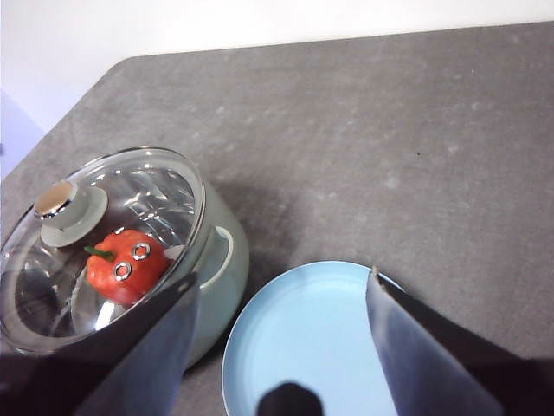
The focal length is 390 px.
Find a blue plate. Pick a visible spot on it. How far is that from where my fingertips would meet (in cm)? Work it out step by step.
Where the fingertips would meet: pixel (283, 282), depth ≈ 13.4 cm
Blue plate: pixel (303, 333), depth ≈ 40.3 cm
Ahead = object depth - fingertip depth = 40.3 - 13.4 = 26.9 cm
Right of the fingertips ≈ 2.0 cm
Down from the fingertips ≈ 10.4 cm
Distance = √(ahead² + right² + down²) = √(26.9² + 2.0² + 10.4²) = 28.9 cm
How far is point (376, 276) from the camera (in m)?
0.126
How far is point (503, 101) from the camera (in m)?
0.507
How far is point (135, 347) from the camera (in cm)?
8.2
